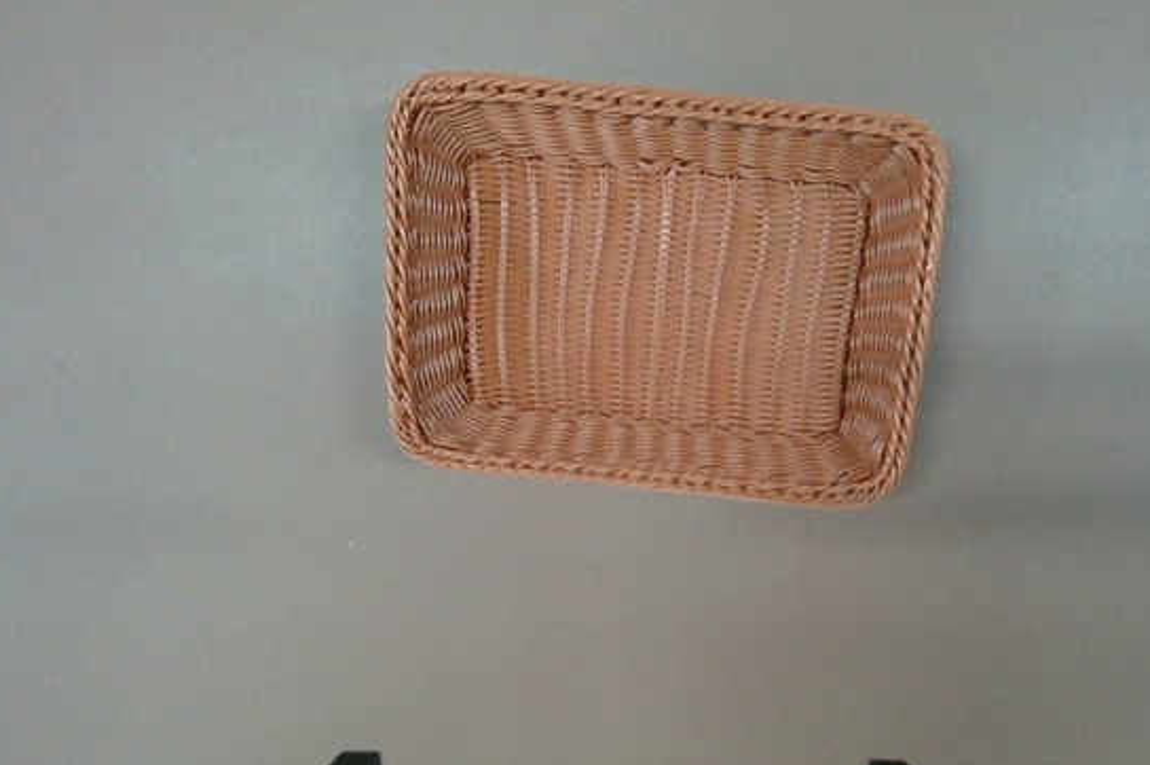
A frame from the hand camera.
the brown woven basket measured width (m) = 0.24
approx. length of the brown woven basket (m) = 0.35
